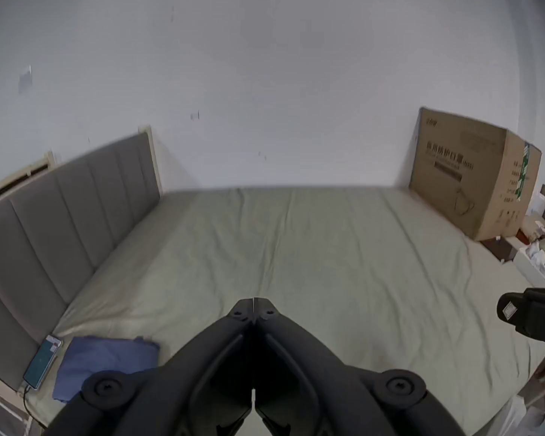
Can you see the bed? Write 1 for yes and 0 for no.
=> 1
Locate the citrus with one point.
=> Not in view.
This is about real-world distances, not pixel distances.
how far pixel 425,173 from pixel 406,69
No need to be exact. Don't use digits.
=> Sixty centimetres.
